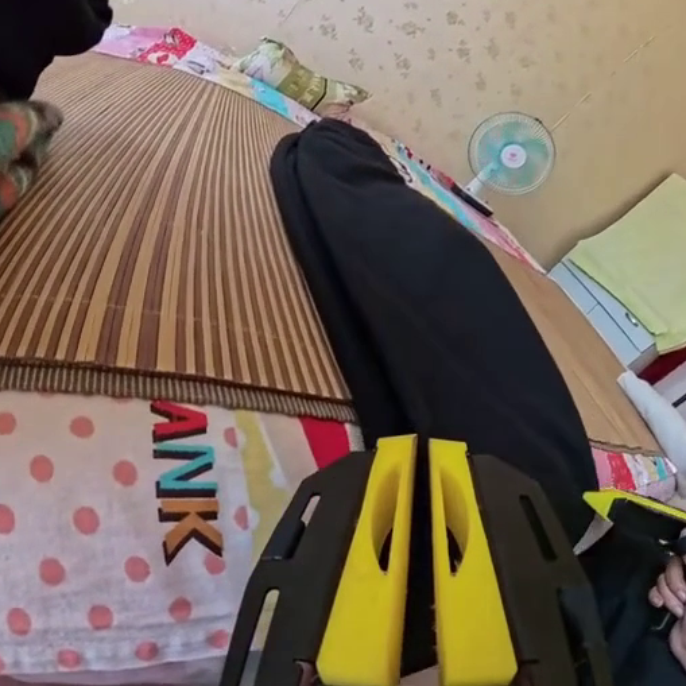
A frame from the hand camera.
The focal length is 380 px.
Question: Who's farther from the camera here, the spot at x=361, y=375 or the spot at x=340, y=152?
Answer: Of the pair the spot at x=361, y=375 and the spot at x=340, y=152, the one farther out is the spot at x=340, y=152.

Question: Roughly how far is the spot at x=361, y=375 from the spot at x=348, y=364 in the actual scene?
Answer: Measured point to point, the spot at x=361, y=375 and the spot at x=348, y=364 are 0.6 inches apart.

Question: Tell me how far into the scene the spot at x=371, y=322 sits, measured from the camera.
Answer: Seen from the camera, the spot at x=371, y=322 lies at a depth of 14.4 inches.

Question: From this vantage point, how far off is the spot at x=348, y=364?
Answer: As far as I can tell, the spot at x=348, y=364 is 13.2 inches from the camera.

